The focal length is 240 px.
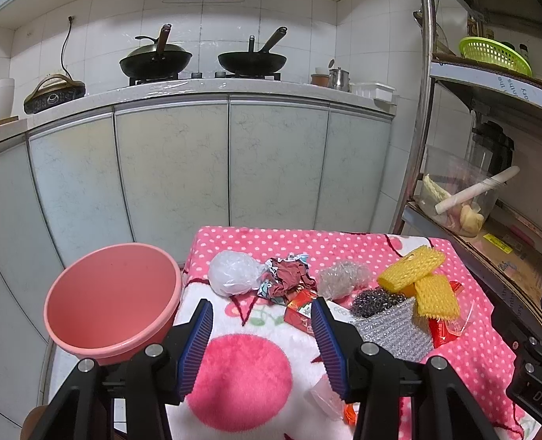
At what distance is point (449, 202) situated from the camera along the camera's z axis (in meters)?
0.473

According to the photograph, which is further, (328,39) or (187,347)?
(328,39)

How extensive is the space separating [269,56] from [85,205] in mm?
945

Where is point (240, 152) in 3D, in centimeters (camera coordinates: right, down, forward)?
(-11.0, -24.5, 85.0)

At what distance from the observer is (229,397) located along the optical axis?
0.175m

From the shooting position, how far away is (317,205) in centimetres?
108.0

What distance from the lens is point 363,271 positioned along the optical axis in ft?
1.015

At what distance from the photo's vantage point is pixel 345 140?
97.1 centimetres

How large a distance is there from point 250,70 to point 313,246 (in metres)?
0.902

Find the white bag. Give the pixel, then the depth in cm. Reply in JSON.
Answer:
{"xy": [231, 273], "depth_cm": 27.2}

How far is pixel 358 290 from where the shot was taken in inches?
12.51

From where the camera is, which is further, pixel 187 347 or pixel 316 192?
pixel 316 192

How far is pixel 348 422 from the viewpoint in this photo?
0.496 feet

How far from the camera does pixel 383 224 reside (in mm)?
1176

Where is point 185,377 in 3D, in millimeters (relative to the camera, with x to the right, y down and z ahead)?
(-29, 52, 66)

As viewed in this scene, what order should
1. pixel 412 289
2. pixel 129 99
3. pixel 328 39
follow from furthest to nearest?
pixel 328 39, pixel 129 99, pixel 412 289

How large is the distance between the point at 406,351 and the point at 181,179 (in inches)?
32.46

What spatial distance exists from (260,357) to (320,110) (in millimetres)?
892

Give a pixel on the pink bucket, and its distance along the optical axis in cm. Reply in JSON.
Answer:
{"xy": [112, 298], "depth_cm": 36.8}
